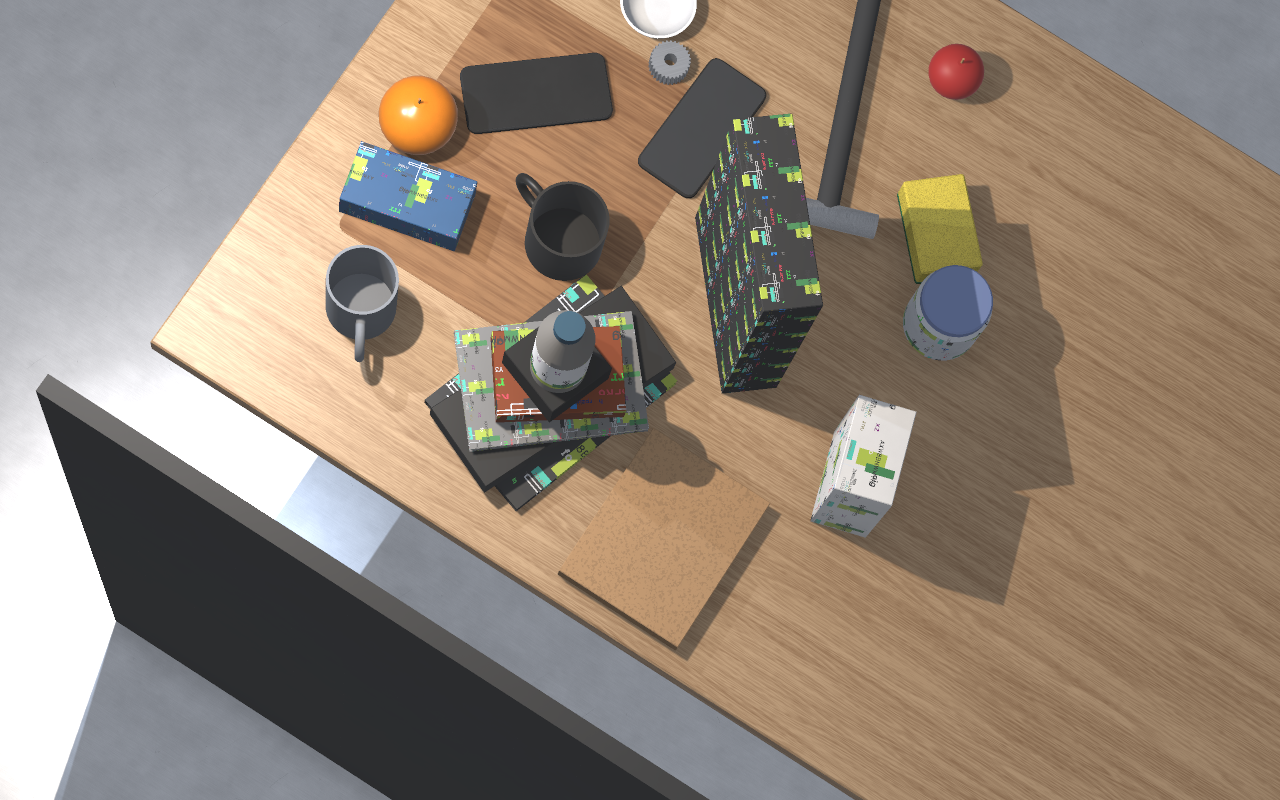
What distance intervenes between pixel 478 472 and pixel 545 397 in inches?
4.64

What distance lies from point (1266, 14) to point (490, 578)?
4.591 feet

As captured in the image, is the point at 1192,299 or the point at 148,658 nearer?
the point at 1192,299

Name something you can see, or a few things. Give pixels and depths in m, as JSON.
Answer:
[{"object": "box", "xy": [407, 196], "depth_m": 3.130}, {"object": "mug", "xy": [563, 227], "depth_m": 3.182}]

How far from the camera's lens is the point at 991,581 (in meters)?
3.136

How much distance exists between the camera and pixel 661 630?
306.5 cm

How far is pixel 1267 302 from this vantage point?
127.85 inches

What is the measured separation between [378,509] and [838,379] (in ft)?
3.394

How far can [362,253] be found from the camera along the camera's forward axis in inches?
121.22

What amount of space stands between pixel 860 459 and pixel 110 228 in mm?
1470

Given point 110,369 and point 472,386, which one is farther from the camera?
point 110,369

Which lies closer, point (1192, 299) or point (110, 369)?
point (1192, 299)

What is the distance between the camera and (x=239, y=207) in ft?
13.506

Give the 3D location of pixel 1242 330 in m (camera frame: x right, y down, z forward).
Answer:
(0.647, -0.075, 3.236)

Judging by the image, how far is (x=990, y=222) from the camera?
3.238m

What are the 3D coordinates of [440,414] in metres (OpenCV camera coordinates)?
(-0.204, 0.015, 3.078)

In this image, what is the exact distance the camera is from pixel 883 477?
2994mm

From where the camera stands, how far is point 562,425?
10.097 ft
